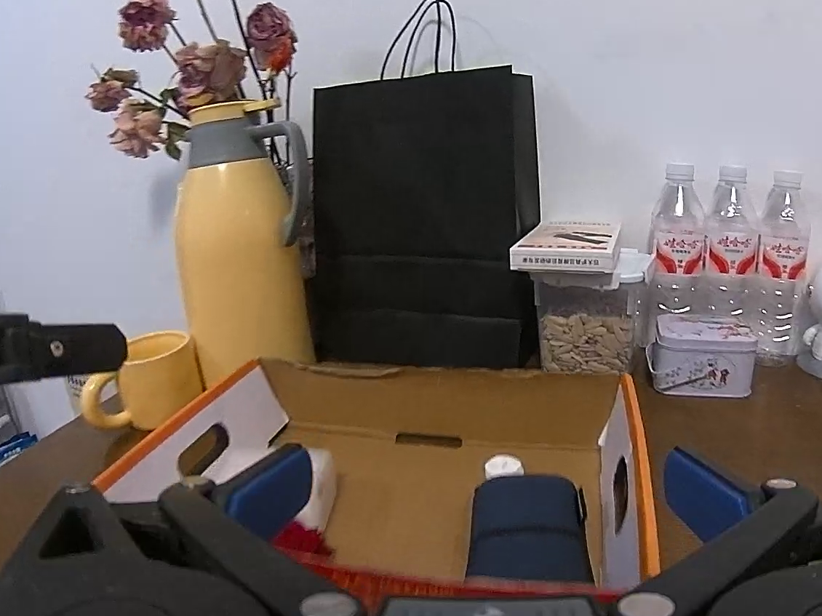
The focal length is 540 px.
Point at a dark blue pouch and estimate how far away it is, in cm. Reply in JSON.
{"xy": [524, 530], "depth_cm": 29.9}
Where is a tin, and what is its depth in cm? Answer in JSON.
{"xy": [703, 364], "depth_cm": 50.9}
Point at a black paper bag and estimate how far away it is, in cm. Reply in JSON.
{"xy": [425, 218], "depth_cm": 57.3}
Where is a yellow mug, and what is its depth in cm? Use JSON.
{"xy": [140, 382], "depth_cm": 45.2}
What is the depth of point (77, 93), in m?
0.81
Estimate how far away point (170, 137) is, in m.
0.56
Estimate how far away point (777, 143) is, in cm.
53.9
